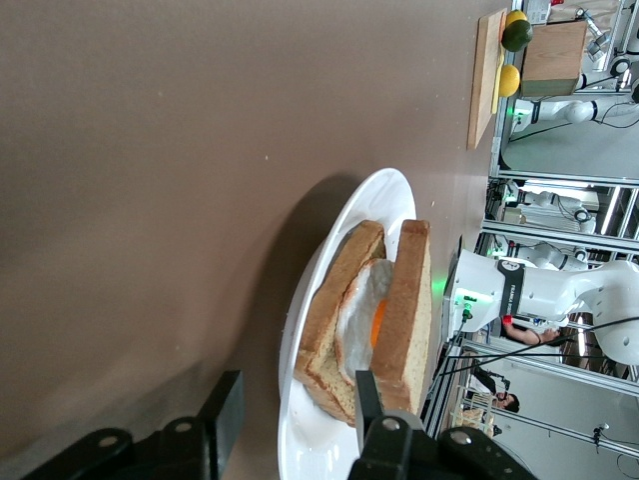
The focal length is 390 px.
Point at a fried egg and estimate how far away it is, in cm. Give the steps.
Pixel: (360, 314)
Edges: (344, 378), (374, 259)
Size in pixels = sqrt((374 - 344)**2 + (378 - 259)**2) = 123 px
True size ~ 8.1 cm
Distance from the camera = focal length * true size / size in pixels = 390 * 8.1 / 123 = 25.7 cm
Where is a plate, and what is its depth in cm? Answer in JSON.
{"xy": [318, 447], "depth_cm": 25.7}
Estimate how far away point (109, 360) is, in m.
0.126
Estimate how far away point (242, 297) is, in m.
0.186
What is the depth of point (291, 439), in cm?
21.1
